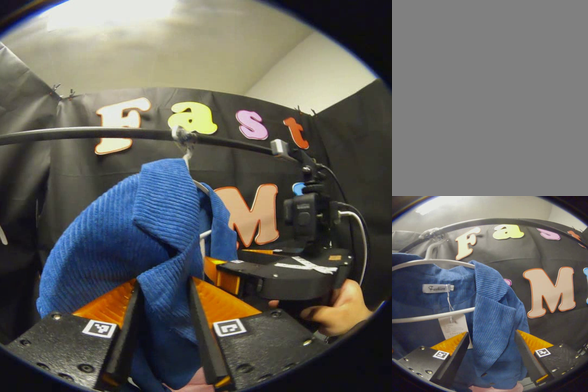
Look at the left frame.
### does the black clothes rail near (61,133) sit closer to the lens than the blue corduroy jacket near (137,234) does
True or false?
False

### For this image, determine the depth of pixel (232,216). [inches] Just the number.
27.6

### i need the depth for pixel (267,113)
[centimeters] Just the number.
92.8

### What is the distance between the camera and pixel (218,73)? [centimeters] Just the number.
159.4

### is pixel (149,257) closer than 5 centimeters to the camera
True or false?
False

